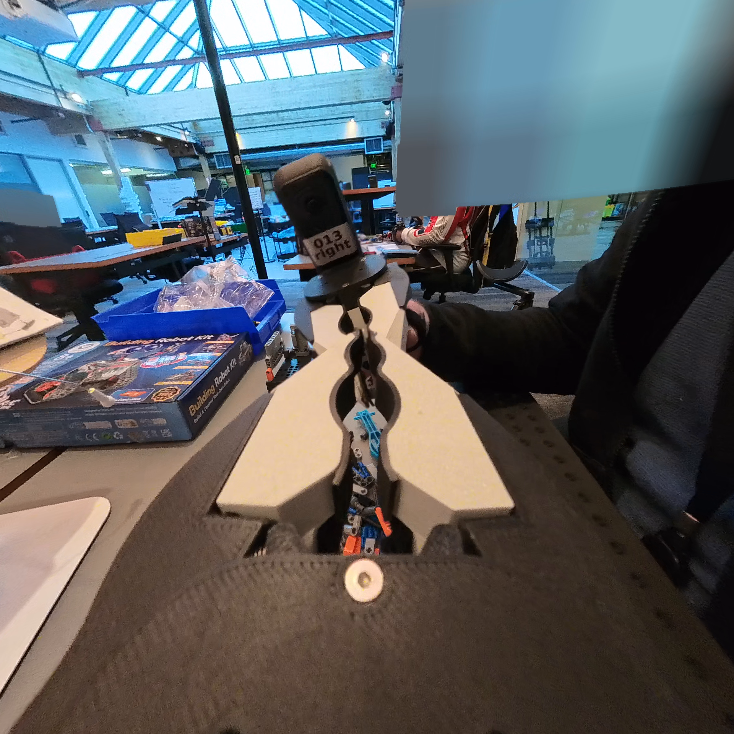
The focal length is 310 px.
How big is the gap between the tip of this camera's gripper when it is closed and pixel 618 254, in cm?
31.7

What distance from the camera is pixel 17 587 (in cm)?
24.3

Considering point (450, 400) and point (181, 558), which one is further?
point (450, 400)

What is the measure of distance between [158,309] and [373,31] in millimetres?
6854

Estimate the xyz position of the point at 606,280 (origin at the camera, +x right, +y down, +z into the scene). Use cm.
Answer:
(25.1, -9.1, 32.4)

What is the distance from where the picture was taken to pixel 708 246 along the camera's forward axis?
0.729 feet

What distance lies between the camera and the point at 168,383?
40.1 centimetres

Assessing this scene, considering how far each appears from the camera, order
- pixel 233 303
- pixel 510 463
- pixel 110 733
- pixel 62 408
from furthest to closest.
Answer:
pixel 233 303, pixel 62 408, pixel 510 463, pixel 110 733

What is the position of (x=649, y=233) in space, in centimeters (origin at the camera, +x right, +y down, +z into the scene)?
(22.5, -10.7, 24.5)

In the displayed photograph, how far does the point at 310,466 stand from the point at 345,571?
2.6 centimetres

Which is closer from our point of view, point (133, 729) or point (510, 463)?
point (133, 729)

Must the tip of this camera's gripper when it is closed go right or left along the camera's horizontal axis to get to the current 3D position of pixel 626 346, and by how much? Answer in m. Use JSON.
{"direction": "right", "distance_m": 0.224}

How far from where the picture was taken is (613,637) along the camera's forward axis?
1.82 inches

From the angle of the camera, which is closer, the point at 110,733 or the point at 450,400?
the point at 110,733

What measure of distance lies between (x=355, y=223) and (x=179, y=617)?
155.56 inches

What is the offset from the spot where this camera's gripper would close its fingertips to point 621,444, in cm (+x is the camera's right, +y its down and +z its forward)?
(22.0, 8.3, 11.5)

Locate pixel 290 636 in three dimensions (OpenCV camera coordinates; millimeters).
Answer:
(-11, 38, 43)

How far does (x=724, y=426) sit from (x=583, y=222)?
14.895 ft

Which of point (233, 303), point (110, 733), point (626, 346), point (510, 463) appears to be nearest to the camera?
point (110, 733)

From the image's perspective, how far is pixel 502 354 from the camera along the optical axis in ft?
1.18

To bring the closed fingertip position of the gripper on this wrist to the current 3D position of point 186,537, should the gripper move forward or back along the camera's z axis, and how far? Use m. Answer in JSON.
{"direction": "back", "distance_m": 0.093}

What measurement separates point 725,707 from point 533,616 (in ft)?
0.74

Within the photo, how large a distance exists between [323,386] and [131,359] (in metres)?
0.52

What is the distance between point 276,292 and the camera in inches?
28.85

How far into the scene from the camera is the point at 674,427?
0.22 meters

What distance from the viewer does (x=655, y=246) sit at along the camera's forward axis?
0.24m

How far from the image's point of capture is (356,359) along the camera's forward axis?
0.403 feet
